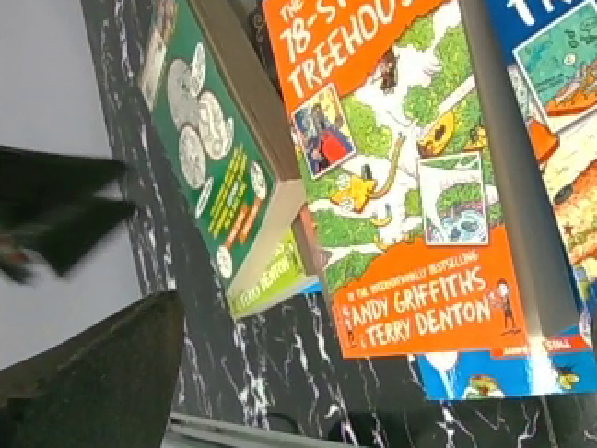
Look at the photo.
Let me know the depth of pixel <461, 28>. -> The camera sees pixel <461, 28> at a depth of 284 millimetres.
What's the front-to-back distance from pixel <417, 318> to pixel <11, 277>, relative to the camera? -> Seen from the camera, pixel <11, 277> lies further off than pixel <417, 318> by about 168 millimetres.
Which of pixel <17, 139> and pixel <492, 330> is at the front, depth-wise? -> Depth-wise, of pixel <17, 139> and pixel <492, 330>, the nearer is pixel <492, 330>.
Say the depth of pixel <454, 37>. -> In camera coordinates, pixel <454, 37> has a depth of 289 millimetres.
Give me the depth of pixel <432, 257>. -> Pixel <432, 257> appears at a camera distance of 315 millimetres.
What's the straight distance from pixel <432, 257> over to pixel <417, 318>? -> As the crow flies, pixel <432, 257> to pixel <417, 318> is 32 millimetres.
